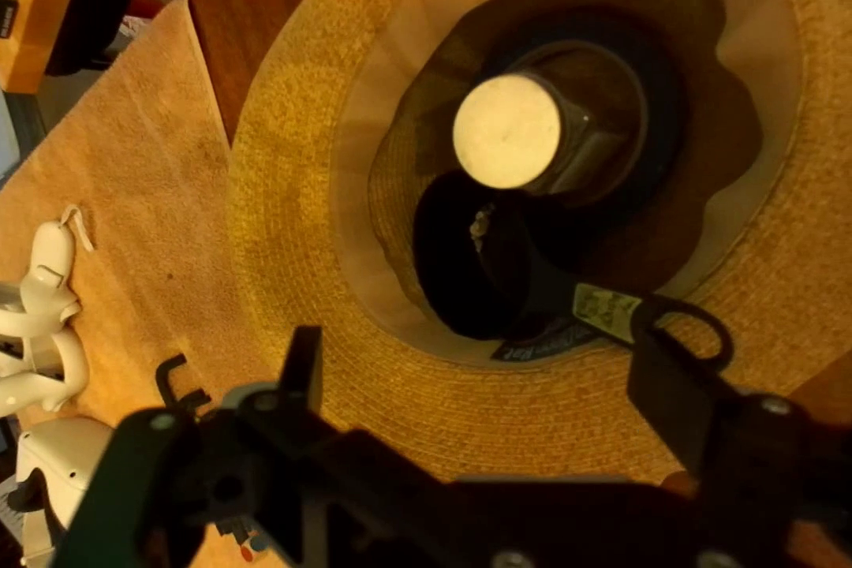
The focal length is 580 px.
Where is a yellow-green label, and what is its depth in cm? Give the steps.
Location: (605, 312)
Edge pixels: (573, 304), (631, 320)
Size in the image = √((631 − 573)² + (320 − 304)²) = 60 px
Real size ≈ 2.3 cm
Distance from the camera = focal length × real size / size in the image = 580 × 2.3 / 60 = 22.2 cm
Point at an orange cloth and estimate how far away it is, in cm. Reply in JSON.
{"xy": [148, 204], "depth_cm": 53.8}
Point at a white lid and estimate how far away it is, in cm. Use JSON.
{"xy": [506, 132], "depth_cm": 22.0}
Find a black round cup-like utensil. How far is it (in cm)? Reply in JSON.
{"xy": [459, 267], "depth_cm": 32.0}
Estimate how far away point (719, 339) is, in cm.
18.7
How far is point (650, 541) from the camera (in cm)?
8.3
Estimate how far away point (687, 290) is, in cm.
19.9
